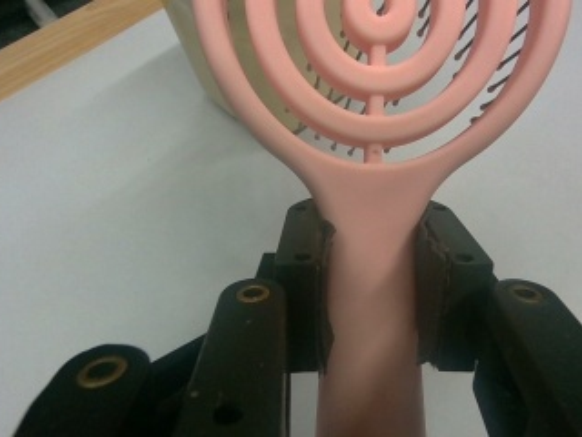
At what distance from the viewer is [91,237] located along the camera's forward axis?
227 mm

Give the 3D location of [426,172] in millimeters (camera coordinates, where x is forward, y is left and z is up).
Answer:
(74, -26, 9)

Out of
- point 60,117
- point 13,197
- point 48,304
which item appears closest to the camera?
point 48,304

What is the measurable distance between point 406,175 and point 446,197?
14.4 centimetres

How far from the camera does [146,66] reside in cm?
29.2

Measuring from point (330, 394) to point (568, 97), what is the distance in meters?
0.241

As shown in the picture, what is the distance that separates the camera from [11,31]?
1445 millimetres

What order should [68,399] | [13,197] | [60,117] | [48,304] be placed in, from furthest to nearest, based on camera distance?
[60,117]
[13,197]
[48,304]
[68,399]

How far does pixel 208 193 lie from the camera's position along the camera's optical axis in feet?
0.751

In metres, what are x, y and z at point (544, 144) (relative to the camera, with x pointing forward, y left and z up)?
(0.209, -0.143, 0.042)

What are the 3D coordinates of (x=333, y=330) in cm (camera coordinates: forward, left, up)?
(8.0, -0.9, -2.3)

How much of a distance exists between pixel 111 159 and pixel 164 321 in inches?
4.48

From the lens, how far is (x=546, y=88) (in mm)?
228

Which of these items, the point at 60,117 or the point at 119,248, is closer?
the point at 119,248

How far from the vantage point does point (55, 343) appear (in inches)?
7.88

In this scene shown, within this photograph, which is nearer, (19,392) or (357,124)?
(357,124)

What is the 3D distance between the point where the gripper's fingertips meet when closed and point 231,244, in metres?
0.111

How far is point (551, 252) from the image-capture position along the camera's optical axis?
18.0 cm

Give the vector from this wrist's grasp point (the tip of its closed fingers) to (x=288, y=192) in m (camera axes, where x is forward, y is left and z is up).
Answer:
(0.109, 0.022, 0.022)

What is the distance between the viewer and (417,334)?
80mm

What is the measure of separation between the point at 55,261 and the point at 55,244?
0.010 m

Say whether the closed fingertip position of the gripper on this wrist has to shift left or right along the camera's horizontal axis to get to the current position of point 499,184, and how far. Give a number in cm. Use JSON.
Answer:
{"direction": "right", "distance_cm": 9.1}

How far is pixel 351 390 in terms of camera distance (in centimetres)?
7.7

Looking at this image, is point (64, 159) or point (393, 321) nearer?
point (393, 321)

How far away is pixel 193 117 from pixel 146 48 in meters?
0.087

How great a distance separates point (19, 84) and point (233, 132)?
0.188 meters

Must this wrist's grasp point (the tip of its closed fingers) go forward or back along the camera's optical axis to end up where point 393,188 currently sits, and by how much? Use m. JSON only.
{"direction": "back", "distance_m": 0.037}
